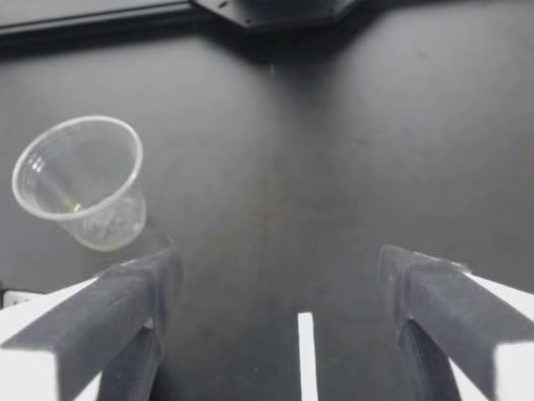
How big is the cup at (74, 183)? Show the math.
Real size ≈ 9.1 cm
Edges: (12, 183), (137, 183)
Size in the image = 137 − 12 = 125 px
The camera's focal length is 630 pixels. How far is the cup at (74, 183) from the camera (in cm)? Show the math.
Distance = focal length × real size / size in the image = 630 × 9.1 / 125 = 45.9 cm
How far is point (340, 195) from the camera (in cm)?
48.9
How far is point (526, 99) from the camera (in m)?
0.519
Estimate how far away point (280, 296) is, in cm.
44.5
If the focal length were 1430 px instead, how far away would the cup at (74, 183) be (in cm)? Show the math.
Distance = focal length × real size / size in the image = 1430 × 9.1 / 125 = 104.1 cm
